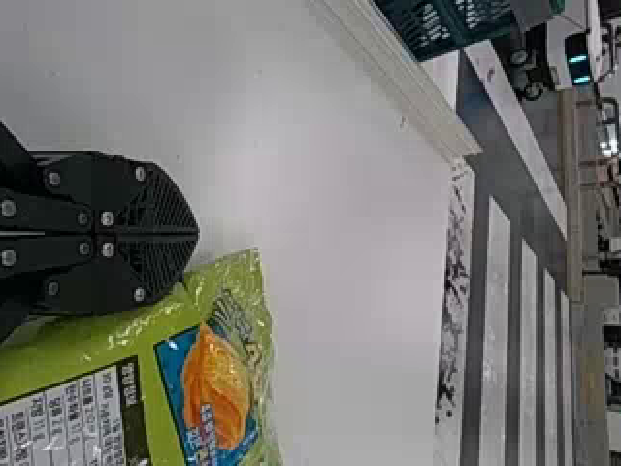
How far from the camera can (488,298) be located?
2.945m

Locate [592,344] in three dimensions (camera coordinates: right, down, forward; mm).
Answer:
(4191, 1660, 6099)

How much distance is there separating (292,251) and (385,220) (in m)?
0.140

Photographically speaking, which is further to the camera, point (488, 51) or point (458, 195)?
point (488, 51)

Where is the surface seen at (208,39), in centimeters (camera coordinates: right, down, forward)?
(-6.5, -12.3, 26.8)

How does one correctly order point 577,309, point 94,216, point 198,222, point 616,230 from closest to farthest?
point 94,216 → point 198,222 → point 577,309 → point 616,230

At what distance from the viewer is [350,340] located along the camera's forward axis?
352mm

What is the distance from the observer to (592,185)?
237.68 inches

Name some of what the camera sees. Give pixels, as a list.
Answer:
- green snack bag (142, 354)

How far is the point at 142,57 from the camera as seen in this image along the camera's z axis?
0.231 meters

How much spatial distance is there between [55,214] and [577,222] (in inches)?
272.47

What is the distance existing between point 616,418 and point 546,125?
493.3cm

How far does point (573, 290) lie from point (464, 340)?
3952mm

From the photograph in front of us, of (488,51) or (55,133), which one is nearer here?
(55,133)

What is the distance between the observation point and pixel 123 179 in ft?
0.608

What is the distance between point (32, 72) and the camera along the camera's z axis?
0.620 feet

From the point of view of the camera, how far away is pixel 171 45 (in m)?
0.246

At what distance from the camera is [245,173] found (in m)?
0.280
